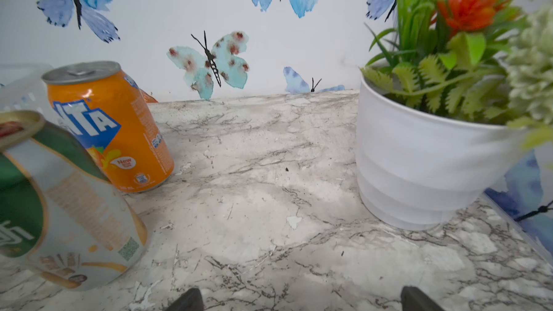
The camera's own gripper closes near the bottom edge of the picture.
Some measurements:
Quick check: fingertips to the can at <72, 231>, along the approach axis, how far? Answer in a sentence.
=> In the gripper's forward direction, the gap from the tips to the can at <72, 231> measures 0.040 m.
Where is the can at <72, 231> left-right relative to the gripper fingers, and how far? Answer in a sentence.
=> The lateral move that lines the hand up with the can at <72, 231> is 0.142 m left.
